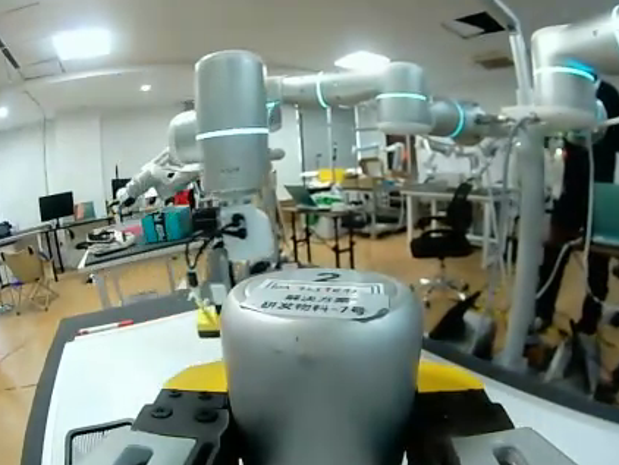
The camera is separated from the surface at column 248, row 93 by 35.9cm.
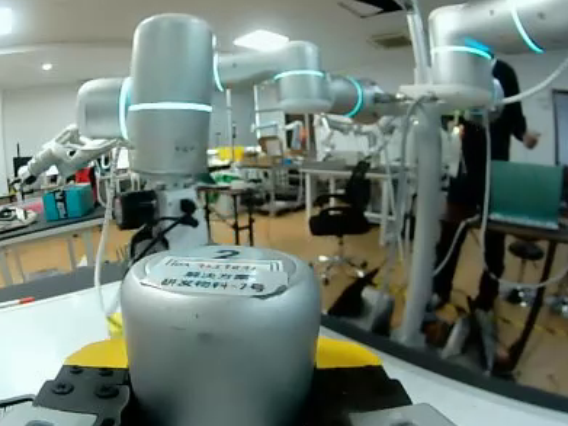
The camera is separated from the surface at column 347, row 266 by 251.4cm.
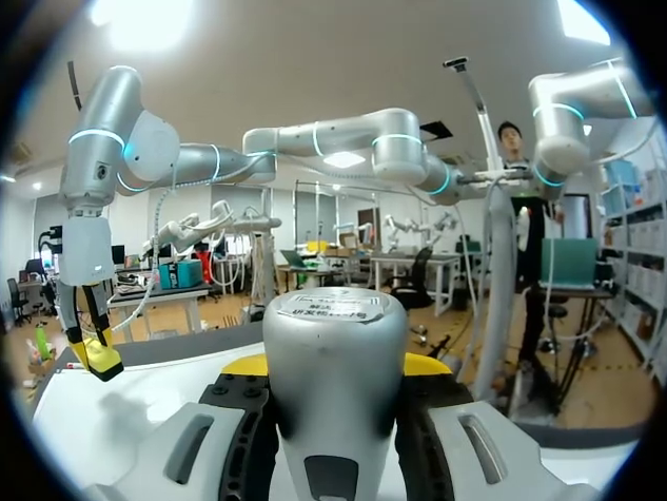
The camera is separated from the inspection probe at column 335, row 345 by 5.7cm.
